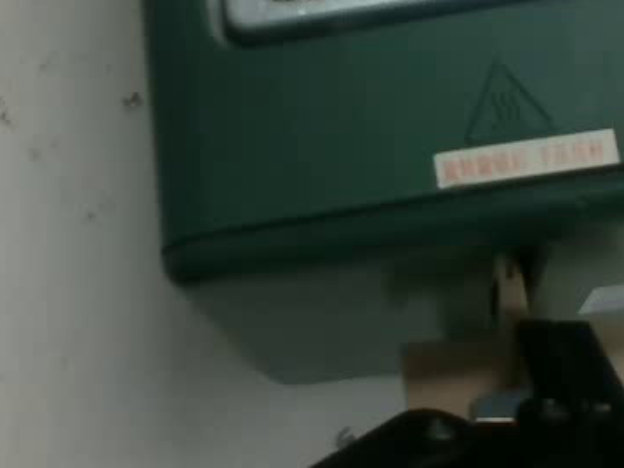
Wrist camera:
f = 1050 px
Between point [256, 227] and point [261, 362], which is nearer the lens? Point [256, 227]
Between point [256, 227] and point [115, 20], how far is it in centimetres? 22.8 cm
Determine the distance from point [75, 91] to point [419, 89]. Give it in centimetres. 22.4 cm
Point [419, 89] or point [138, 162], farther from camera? Point [138, 162]
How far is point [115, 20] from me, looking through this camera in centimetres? 38.5 cm
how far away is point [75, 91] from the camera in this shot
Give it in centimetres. 37.9 cm
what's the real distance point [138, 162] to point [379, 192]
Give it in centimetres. 20.3 cm
